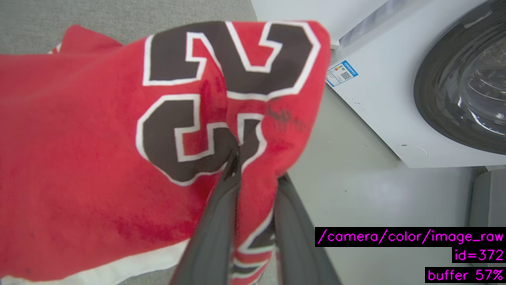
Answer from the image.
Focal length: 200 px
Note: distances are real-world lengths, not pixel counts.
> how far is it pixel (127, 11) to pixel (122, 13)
About 0.005 metres
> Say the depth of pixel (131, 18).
About 0.180 metres
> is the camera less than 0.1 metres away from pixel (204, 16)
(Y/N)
N
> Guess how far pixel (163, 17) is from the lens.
About 0.196 metres
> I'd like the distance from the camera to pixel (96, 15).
About 0.166 metres
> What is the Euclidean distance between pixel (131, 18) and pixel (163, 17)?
About 0.030 metres
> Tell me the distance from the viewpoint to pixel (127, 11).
About 0.180 metres
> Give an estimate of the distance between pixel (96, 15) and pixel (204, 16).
About 0.105 metres
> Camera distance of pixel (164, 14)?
About 0.198 metres
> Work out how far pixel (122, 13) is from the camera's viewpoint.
About 0.177 metres
